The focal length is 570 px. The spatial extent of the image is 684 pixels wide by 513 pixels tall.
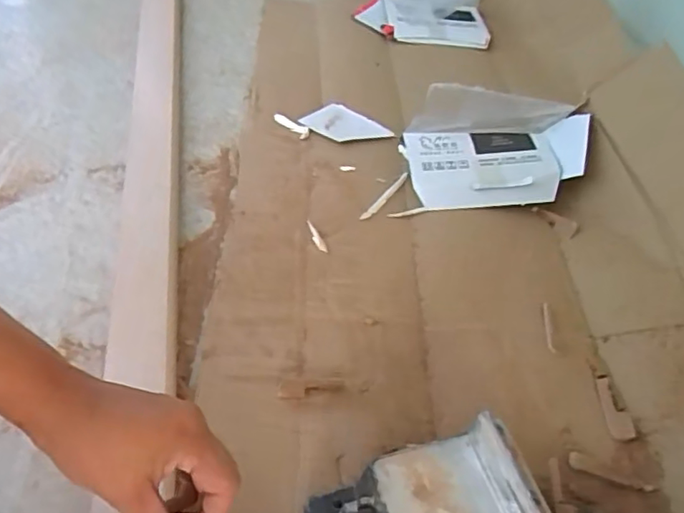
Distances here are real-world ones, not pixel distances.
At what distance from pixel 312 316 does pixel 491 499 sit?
273mm

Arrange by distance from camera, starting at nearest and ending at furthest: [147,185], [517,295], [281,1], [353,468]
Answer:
[353,468]
[517,295]
[147,185]
[281,1]

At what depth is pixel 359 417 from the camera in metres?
0.573

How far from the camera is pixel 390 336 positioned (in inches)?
25.13

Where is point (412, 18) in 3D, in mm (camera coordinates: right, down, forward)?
(134, -449, 1081)

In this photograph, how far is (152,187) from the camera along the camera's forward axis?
77.1 centimetres

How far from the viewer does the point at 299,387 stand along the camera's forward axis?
1.919 feet

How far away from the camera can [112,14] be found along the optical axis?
1.075m

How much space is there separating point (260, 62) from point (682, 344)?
92.6cm

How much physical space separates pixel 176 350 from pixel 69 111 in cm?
46.0

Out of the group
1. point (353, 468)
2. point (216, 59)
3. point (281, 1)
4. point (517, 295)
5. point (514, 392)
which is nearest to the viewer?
point (353, 468)

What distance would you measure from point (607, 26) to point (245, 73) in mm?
635

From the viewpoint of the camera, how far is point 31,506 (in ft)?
1.617

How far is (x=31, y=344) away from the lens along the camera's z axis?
35.0 cm

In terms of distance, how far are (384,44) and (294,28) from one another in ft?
0.636

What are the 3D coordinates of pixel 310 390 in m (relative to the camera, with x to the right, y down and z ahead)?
(-0.032, 0.137, 0.584)

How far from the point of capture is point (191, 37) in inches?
40.27

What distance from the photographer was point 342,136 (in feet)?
2.761

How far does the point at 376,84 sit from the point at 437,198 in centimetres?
43.7

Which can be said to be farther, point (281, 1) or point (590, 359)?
point (281, 1)

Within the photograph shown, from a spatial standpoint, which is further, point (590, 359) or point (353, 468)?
point (590, 359)

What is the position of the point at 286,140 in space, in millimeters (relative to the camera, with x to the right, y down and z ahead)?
(-82, -174, 854)

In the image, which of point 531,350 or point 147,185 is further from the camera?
point 147,185
